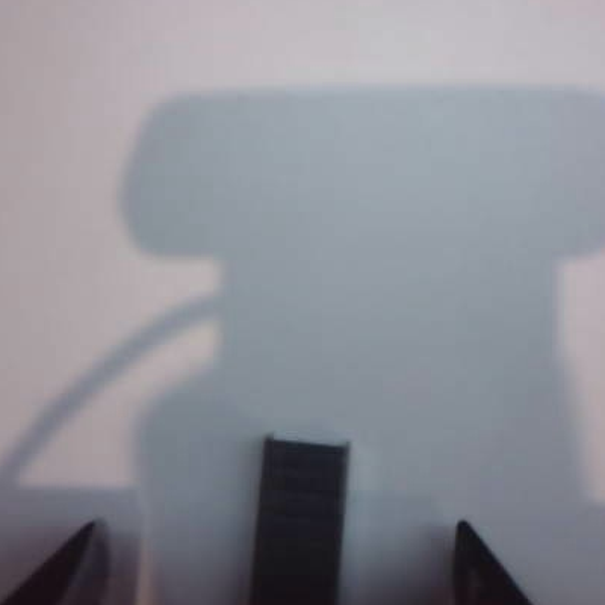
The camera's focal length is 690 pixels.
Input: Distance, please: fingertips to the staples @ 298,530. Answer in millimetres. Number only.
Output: 4
